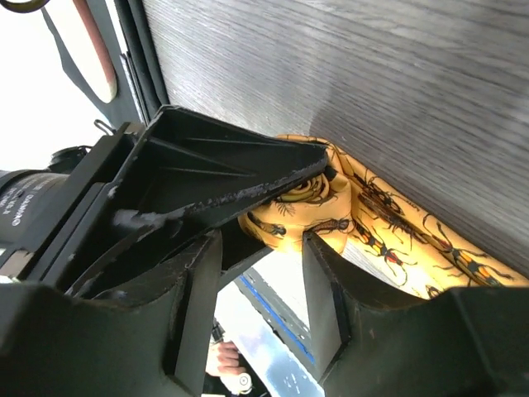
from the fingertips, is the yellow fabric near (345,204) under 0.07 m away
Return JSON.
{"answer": true}

